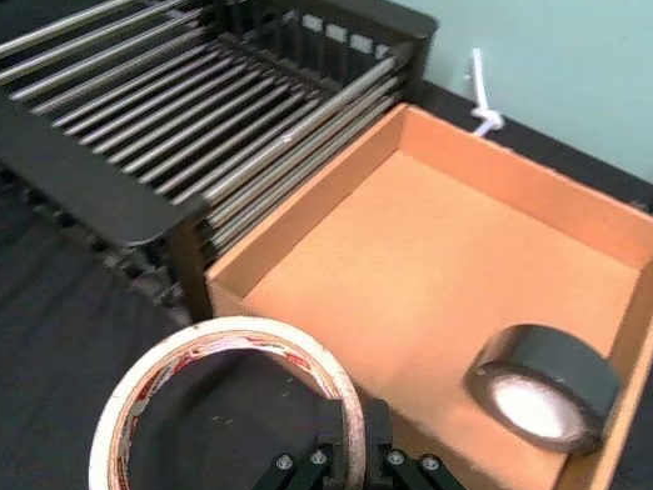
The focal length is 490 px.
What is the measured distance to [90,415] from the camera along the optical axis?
0.238 metres

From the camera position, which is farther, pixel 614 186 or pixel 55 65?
pixel 55 65

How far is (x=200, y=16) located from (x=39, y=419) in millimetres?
341

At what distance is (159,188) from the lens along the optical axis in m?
0.325

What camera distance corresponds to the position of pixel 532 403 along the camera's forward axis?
21.9 cm

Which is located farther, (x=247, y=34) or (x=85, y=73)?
(x=247, y=34)

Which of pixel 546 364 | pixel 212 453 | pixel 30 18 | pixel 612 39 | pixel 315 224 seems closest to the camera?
pixel 546 364

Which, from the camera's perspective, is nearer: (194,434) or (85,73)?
(194,434)

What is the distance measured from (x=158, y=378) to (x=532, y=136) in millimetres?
351

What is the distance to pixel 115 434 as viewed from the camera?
0.171m

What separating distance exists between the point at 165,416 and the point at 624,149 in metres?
0.383

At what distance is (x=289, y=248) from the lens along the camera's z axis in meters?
0.306

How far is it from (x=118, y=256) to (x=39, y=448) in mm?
112

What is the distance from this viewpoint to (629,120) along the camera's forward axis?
1.220 feet

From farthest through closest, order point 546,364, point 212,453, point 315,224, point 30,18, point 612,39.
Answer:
point 30,18 → point 612,39 → point 315,224 → point 212,453 → point 546,364

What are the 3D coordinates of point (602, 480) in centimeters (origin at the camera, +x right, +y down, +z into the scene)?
(11.0, 9.4, 19.0)

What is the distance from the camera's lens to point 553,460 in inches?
9.15

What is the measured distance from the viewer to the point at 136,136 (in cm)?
37.1

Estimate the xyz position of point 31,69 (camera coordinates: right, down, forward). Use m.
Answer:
(-0.195, -0.117, 0.332)

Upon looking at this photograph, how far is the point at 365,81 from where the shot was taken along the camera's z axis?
0.304m

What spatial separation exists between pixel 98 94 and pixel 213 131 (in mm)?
106

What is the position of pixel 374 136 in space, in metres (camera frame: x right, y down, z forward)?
(0.032, -0.073, 0.333)

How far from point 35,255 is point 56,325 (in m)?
0.057
